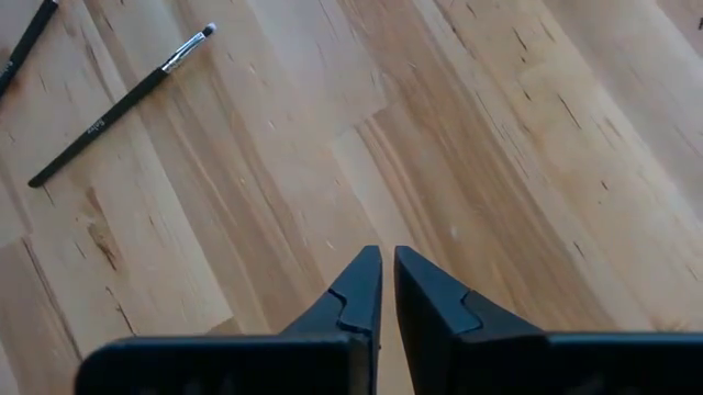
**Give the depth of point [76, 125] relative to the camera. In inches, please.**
8.2 inches.

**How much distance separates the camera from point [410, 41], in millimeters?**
189 millimeters.

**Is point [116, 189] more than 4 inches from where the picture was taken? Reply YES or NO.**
YES.

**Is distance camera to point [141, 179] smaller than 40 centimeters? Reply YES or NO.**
YES.

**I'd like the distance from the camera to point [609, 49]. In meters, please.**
0.176 meters.

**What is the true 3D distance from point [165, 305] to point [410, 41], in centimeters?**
19.3 centimeters.

